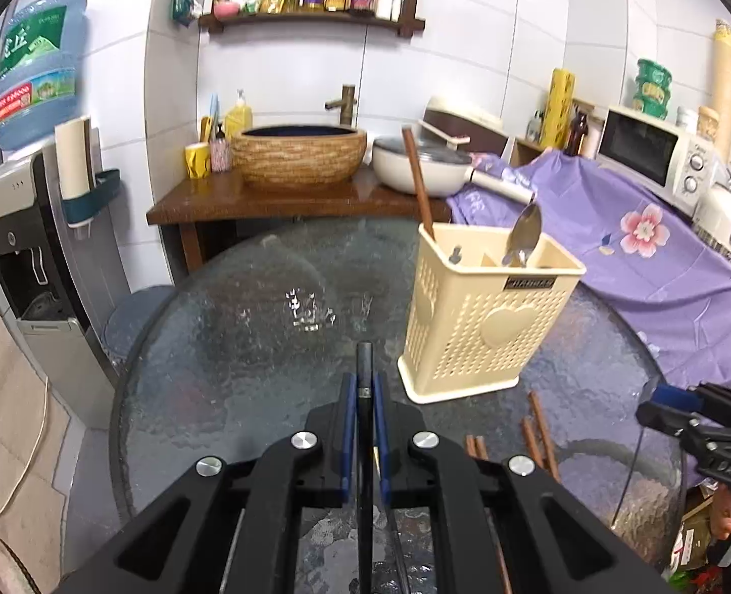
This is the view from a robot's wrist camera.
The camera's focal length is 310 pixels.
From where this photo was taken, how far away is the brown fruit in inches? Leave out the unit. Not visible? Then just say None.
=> None
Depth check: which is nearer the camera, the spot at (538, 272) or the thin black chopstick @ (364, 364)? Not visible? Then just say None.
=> thin black chopstick @ (364, 364)
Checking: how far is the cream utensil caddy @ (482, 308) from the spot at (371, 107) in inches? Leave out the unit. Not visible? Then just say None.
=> 41.1
